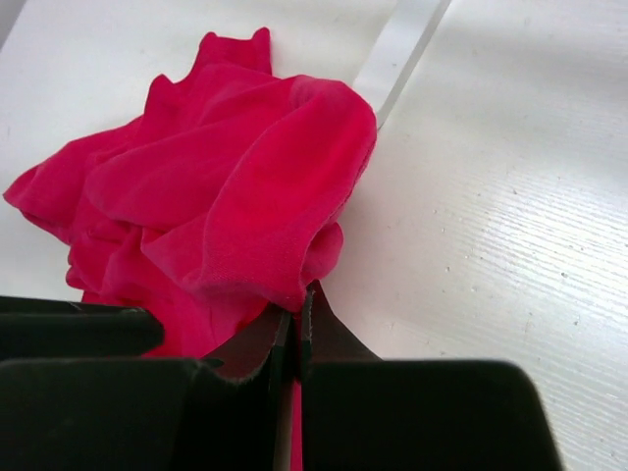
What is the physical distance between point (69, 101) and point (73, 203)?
0.155m

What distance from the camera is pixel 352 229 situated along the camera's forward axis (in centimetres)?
27.6

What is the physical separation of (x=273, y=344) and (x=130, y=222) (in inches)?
9.36

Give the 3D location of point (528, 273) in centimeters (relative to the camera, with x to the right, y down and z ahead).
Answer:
(12.8, 2.1, 23.1)

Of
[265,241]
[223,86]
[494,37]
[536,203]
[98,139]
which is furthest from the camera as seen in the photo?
[98,139]

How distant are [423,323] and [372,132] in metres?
0.131

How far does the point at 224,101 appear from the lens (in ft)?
0.887

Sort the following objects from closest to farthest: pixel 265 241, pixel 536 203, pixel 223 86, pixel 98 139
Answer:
pixel 265 241, pixel 536 203, pixel 223 86, pixel 98 139

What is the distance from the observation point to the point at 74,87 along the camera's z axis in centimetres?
42.5

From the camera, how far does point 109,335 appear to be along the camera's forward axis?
0.349 feet

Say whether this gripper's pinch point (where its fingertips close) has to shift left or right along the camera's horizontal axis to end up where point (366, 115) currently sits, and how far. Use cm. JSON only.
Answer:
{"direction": "right", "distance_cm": 2.8}

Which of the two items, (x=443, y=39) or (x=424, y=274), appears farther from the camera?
(x=443, y=39)

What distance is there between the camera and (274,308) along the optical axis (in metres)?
0.112

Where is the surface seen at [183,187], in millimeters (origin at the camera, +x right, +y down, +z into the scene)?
(-87, -33, 254)

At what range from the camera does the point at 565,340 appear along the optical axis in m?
0.217

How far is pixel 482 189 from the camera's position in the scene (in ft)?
0.822

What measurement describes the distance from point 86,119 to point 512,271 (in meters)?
0.425

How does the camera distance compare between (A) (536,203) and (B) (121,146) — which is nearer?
(A) (536,203)

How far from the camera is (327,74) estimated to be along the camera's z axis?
31.1 cm

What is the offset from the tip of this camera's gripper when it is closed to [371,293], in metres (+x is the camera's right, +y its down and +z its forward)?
(0.043, 0.018, 0.112)

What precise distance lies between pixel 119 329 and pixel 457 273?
0.656 ft

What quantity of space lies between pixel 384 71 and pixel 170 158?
6.31 inches

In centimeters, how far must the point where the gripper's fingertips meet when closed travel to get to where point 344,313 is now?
12.3

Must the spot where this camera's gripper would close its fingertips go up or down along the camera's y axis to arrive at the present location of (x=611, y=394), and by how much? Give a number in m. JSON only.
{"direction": "down", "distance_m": 0.064}

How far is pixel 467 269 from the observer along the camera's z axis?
0.799 feet

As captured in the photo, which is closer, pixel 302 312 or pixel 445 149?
pixel 302 312

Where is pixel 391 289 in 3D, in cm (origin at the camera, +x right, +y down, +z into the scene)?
(5.0, 3.4, 25.7)
